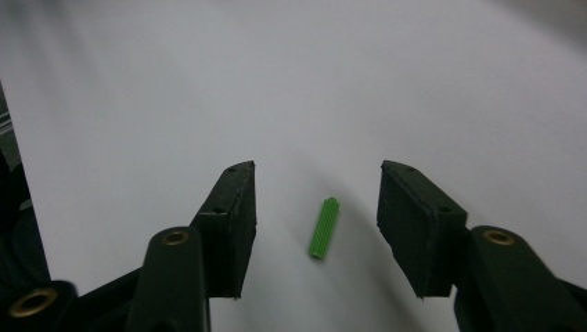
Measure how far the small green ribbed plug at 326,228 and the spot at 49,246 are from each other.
A string stretched from the small green ribbed plug at 326,228 to the spot at 49,246 would measure 12.7 centimeters.
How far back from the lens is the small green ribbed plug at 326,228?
Looking through the camera, the small green ribbed plug at 326,228 is about 12.3 centimeters away.
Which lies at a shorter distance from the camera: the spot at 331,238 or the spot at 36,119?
Of the two, the spot at 331,238 and the spot at 36,119, the one nearest the camera is the spot at 331,238.
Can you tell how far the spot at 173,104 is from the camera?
Along the camera's viewing axis, the spot at 173,104 is 16.5 centimeters out.
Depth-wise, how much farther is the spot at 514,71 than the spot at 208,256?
Along the optical axis, the spot at 514,71 is offset behind the spot at 208,256 by 8.0 centimeters.
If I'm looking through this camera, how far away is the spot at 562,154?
Measured from the camera, the spot at 562,154 is 12.7 centimeters away.
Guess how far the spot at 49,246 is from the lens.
The z-distance from the camera to the spot at 49,246 is 13.7 centimeters.
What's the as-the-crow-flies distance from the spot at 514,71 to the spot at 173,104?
As the crow flies, the spot at 514,71 to the spot at 173,104 is 17.7 centimeters.
